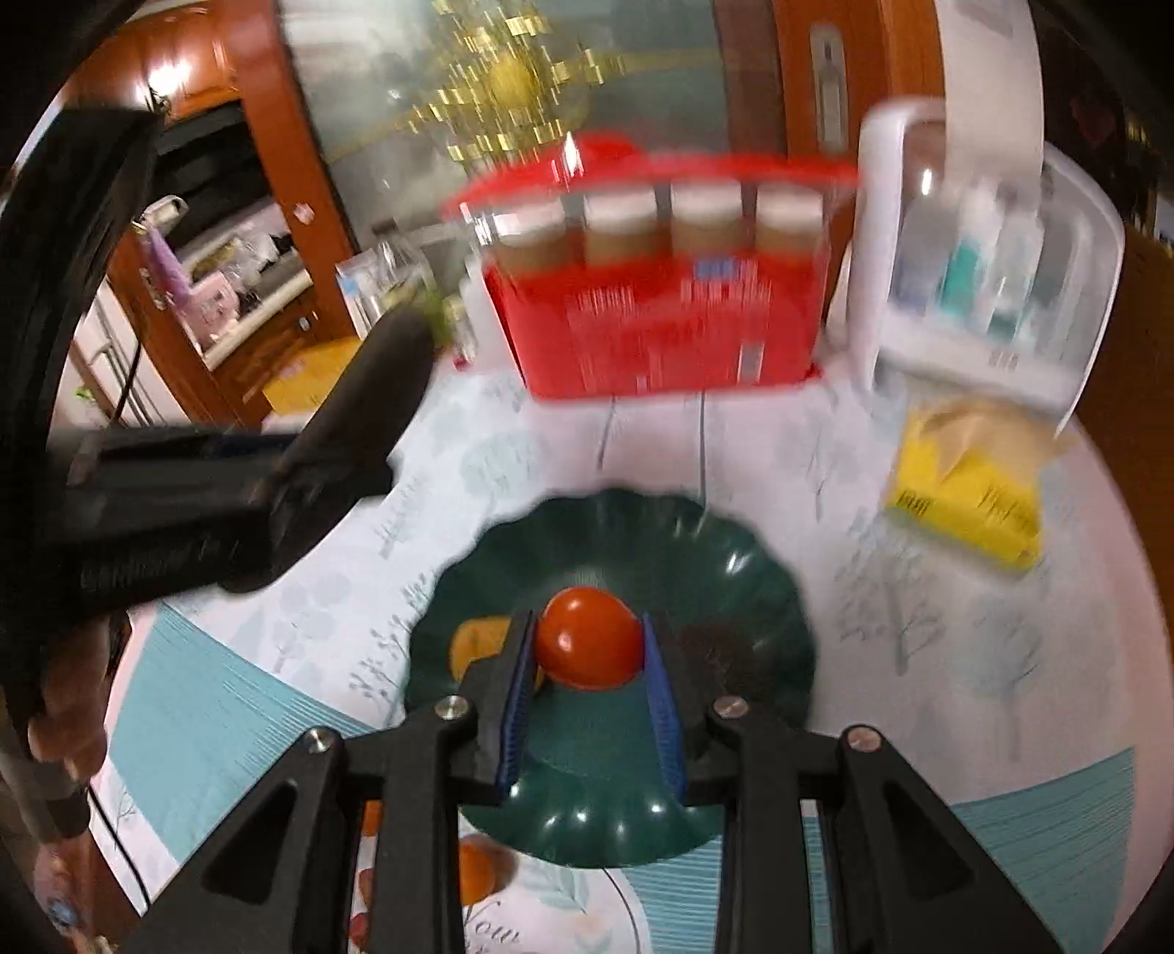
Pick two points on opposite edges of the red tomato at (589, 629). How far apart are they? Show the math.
True span ~ 2.7 cm
Edges: (589, 586), (589, 690)
Apparent span = 690 - 586 = 104 px
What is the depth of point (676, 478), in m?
0.340
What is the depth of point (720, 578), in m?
0.266
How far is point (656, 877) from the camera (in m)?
0.169
